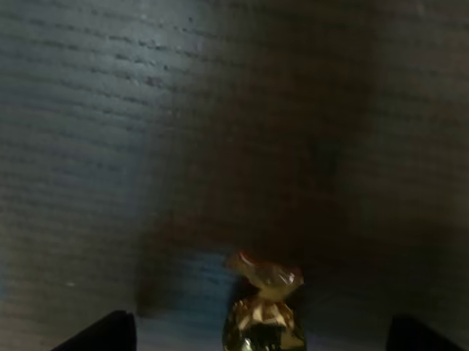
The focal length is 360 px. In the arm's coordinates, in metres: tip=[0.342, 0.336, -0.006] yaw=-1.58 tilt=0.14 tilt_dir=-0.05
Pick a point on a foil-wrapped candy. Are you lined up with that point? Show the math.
Foil-wrapped candy: at (263, 331)
Where the gripper would land: (267, 314)
Gap right in the picture ≈ -0.001 m
Gap up in the picture ≈ 0.000 m
Picture right, in the arm's axes = (cos(yaw), sin(yaw)) = (cos(-1.58), sin(-1.58)) = (-0.009, -1.000)
Picture up, in the arm's axes = (-sin(yaw), cos(yaw)) = (1.000, -0.009)
Move = gap right * picture right + gap up * picture up = -0.001 * (-0.009, -1.000) + 0.000 * (1.000, -0.009) = (0.000, 0.001) m
Target = tip + move = (0.342, 0.336) + (0.000, 0.001) = (0.342, 0.337) m
Distance to move = sqrt(0.000^2 + 0.001^2) = 0.001 m
Lined up (within 0.02 m)? 0.001 < 0.02, so yes
